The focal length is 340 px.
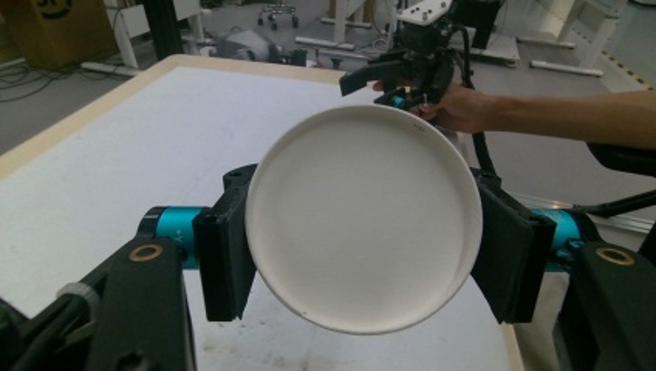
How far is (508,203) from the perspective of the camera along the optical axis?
8.4cm

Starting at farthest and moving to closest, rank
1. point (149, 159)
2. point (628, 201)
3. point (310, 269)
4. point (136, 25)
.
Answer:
1. point (136, 25)
2. point (628, 201)
3. point (149, 159)
4. point (310, 269)

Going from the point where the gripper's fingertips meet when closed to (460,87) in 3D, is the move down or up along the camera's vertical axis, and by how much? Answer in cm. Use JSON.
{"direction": "up", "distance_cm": 13.2}

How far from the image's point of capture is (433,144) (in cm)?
8.8

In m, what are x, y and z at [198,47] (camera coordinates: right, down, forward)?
(-0.924, -0.989, 2.386)

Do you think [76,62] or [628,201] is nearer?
[628,201]

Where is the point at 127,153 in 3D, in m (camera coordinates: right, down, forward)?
(-0.243, -0.038, 0.405)

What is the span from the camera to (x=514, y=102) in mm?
418

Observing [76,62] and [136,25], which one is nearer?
[136,25]

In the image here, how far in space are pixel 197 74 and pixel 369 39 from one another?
2.57 meters

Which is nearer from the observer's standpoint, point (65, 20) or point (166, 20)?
point (166, 20)

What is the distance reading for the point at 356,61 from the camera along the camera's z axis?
2449 millimetres

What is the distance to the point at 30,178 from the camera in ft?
1.18

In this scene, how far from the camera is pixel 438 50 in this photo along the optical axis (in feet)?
1.27

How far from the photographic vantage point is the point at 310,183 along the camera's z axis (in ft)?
0.29

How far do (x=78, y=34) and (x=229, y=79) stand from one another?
211.7 cm

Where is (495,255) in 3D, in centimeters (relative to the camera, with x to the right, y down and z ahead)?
(4.2, 1.8, 8.5)

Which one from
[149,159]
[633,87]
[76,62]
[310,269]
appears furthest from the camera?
[633,87]

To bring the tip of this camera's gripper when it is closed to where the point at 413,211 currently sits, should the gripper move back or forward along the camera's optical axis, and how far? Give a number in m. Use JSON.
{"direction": "back", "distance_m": 0.027}

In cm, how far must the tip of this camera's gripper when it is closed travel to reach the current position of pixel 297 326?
16.9

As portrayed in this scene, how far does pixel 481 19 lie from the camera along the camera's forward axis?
2633mm

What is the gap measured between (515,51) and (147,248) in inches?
133.23

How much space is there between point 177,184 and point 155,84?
0.942ft

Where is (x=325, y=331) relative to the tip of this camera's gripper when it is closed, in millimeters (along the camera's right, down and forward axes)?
(-11, 100, 133)

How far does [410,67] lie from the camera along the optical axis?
40.6 cm

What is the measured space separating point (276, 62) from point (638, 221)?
1.84 metres

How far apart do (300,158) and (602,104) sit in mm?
444
